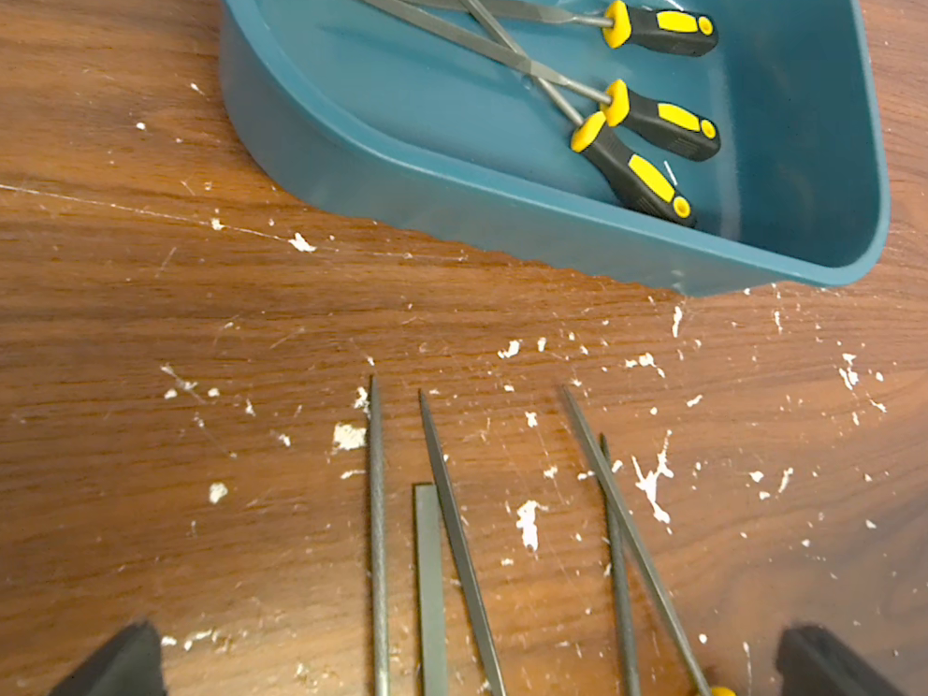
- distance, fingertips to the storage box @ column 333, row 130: 9.5 cm
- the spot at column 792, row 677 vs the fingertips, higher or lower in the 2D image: lower
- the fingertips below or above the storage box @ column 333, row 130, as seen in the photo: below
